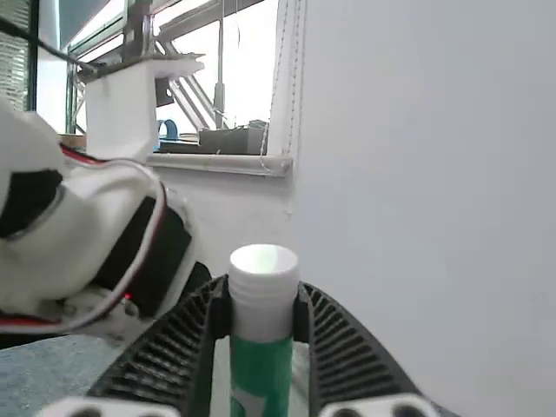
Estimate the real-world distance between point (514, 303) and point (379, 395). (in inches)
18.4 inches
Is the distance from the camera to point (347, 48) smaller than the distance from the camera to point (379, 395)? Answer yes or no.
no
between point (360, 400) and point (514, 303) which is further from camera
point (514, 303)
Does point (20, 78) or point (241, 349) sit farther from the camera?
point (20, 78)
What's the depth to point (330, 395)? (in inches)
3.1 inches
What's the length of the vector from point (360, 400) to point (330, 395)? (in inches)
0.2 inches
